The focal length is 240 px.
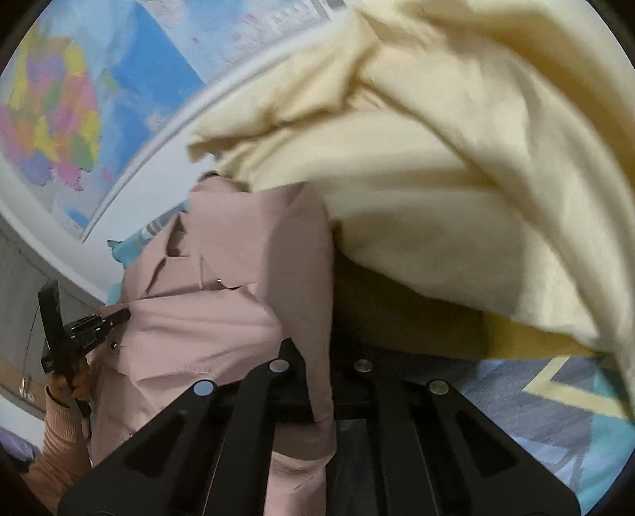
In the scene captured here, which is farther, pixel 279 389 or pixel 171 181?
pixel 171 181

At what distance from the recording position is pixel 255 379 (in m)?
0.070

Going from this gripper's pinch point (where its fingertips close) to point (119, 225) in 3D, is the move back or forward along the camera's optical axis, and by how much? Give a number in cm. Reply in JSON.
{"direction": "forward", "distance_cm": 32.3}

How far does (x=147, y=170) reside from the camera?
1.009 ft

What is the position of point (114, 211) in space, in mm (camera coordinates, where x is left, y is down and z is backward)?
(466, -109, -406)

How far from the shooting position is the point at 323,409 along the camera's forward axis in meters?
0.063

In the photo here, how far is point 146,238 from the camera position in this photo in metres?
0.444

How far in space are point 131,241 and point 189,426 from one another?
0.610 meters

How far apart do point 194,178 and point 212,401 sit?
345 millimetres

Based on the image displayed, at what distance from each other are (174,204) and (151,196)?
5.3 centimetres

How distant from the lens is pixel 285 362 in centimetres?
7.9

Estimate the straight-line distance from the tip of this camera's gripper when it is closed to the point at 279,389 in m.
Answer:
0.062

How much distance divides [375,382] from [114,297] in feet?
2.140

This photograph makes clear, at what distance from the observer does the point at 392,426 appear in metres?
0.049

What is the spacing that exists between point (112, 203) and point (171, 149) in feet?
0.886

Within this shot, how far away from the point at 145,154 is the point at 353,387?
0.400 metres

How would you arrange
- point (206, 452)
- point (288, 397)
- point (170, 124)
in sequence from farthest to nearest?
point (170, 124)
point (288, 397)
point (206, 452)

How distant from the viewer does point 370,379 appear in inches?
2.78

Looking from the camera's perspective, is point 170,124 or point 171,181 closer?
point 170,124

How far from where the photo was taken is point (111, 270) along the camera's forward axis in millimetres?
728

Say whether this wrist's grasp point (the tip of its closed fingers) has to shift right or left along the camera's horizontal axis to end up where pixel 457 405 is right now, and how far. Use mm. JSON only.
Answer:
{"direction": "right", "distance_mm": 40}

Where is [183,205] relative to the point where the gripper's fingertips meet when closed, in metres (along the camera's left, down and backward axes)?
(0.232, -0.128, -0.237)

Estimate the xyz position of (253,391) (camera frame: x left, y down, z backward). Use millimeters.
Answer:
(19, 39, -63)

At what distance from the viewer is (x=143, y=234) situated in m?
0.442

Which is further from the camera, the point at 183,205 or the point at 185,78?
the point at 183,205

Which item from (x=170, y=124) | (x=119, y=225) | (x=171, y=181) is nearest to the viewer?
(x=170, y=124)

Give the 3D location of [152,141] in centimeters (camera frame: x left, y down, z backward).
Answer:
(23.9, -16.9, -26.0)
